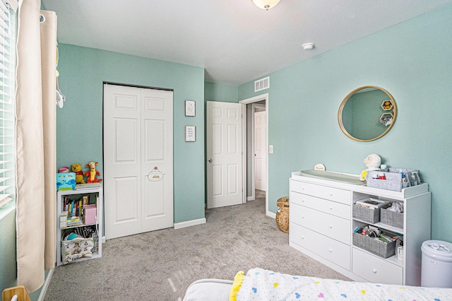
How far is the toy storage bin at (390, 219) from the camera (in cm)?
204.7
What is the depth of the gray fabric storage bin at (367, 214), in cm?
217.6
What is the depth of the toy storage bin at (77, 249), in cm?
254.1
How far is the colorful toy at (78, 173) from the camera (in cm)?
282.0
